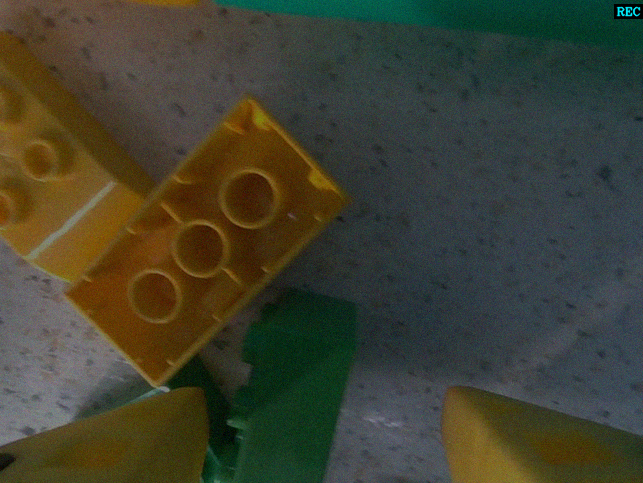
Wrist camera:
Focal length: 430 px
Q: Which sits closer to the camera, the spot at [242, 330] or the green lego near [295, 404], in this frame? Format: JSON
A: {"estimate": "green lego near [295, 404]"}
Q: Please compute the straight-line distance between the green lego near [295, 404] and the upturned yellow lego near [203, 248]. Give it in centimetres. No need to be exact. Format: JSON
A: {"estimate_cm": 4}
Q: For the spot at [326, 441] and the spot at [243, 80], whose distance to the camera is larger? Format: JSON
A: {"estimate": "spot at [243, 80]"}
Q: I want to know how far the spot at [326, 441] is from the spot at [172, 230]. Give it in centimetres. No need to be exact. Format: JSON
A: {"estimate_cm": 6}
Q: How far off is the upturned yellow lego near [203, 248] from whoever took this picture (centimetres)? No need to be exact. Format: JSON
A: {"estimate_cm": 10}
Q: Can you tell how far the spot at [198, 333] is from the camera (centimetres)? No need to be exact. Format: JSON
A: {"estimate_cm": 10}
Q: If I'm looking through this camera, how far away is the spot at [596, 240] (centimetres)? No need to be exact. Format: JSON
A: {"estimate_cm": 11}
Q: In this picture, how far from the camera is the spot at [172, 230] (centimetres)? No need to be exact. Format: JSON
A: {"estimate_cm": 10}
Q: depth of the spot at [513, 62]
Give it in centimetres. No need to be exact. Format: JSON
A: {"estimate_cm": 10}
